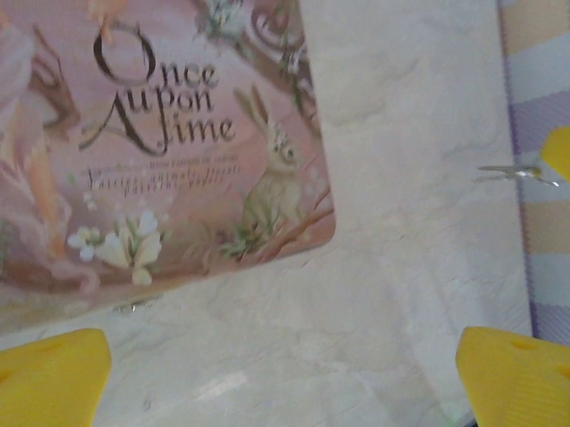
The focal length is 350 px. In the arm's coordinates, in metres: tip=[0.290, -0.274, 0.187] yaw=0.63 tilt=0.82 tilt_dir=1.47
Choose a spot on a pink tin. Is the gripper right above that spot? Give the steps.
Pink tin: pixel (179, 143)
Spot straight below the gripper: (131, 294)
Gap right in the picture ≈ 0.000 m
Gap up in the picture ≈ 0.078 m
Picture right, in the arm's axes = (cos(yaw), sin(yaw)) = (cos(0.63), sin(0.63)) = (0.808, 0.589)
Picture up, in the arm's axes = (-sin(yaw), cos(yaw)) = (-0.589, 0.808)
Move = gap right * picture right + gap up * picture up = 0.000 * (0.808, 0.589) + 0.078 * (-0.589, 0.808) = (-0.046, 0.063) m
New position = tip + move = (0.290, -0.274) + (-0.046, 0.063) = (0.244, -0.211) m
Length of the move = sqrt((-0.046)^2 + 0.063^2) = 0.078 m
Lined up (within 0.02 m)? 0.078 >= 0.02, so no
